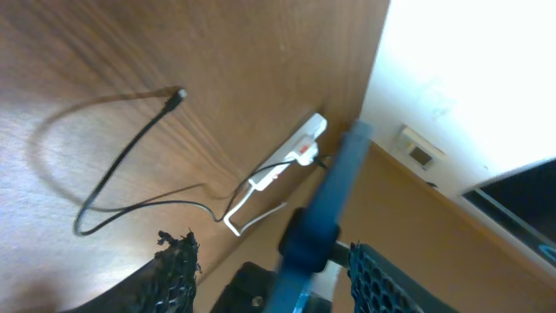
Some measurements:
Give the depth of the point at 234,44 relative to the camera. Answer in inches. approximately 11.5 in
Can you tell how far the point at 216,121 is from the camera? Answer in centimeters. approximately 36.2 cm
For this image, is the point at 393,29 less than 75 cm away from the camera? yes
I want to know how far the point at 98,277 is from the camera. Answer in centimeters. approximately 41.7 cm
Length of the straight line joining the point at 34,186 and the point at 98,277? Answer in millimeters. approximately 247 mm
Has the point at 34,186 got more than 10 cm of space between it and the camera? yes
